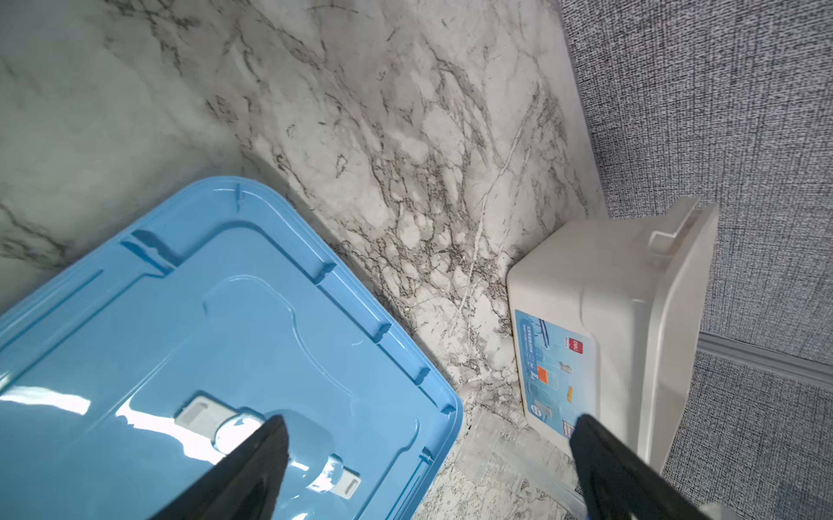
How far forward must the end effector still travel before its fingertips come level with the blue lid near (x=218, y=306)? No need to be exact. Close to 3 in.
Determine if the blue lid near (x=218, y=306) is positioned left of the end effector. yep
